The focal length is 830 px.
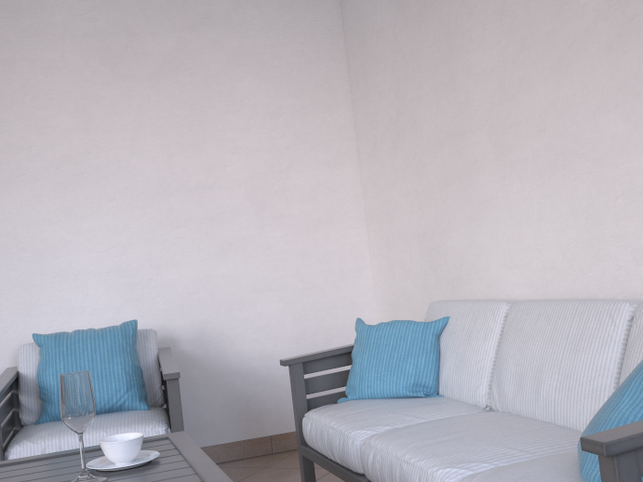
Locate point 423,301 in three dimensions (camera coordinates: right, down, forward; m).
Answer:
(0.50, 0.29, 4.07)

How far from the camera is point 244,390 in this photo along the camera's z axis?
4421mm

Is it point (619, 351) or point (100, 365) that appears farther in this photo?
point (100, 365)

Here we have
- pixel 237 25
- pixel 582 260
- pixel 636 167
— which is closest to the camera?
pixel 636 167

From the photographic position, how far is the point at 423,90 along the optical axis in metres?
3.84

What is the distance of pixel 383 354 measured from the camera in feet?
10.9

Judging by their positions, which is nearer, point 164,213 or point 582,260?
point 582,260

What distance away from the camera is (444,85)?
3642 mm

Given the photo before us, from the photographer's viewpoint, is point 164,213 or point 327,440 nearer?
point 327,440

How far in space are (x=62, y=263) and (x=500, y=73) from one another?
7.76 feet

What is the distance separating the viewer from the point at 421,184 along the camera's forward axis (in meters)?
3.96

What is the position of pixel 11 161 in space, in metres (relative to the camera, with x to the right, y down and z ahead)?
(-1.57, -0.40, 4.14)

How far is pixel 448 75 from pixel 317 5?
1.40 m

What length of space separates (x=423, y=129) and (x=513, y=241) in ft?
2.86

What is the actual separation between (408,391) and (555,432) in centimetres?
90

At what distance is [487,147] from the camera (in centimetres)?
335

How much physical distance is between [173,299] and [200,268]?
22 cm

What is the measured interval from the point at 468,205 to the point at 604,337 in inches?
49.2

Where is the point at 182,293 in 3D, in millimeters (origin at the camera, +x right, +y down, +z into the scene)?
(-734, 278, 4356)

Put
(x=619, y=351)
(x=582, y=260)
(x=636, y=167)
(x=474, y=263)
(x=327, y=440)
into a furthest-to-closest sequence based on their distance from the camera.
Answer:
(x=474, y=263) > (x=327, y=440) > (x=582, y=260) > (x=636, y=167) > (x=619, y=351)

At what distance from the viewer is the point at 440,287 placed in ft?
12.7

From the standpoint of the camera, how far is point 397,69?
13.4ft

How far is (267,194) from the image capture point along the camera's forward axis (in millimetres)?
4534
